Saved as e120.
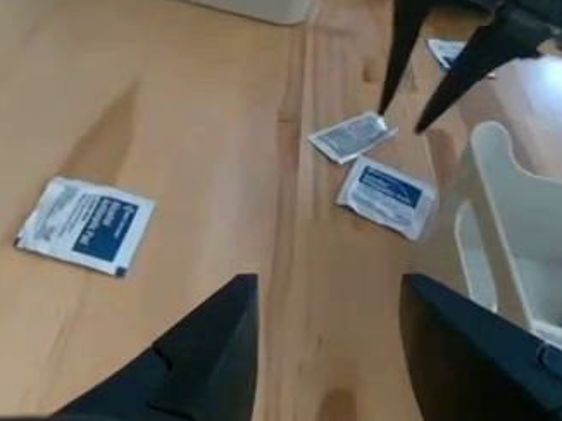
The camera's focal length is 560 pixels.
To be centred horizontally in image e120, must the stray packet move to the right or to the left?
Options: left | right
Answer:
right
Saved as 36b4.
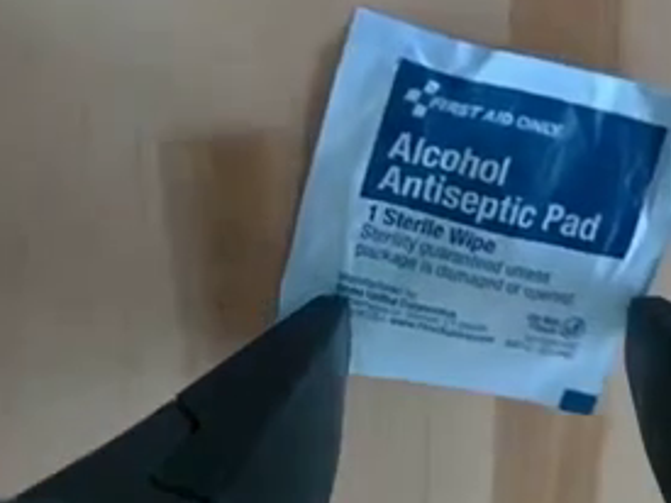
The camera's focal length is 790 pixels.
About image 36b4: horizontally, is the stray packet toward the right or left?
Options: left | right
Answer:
right
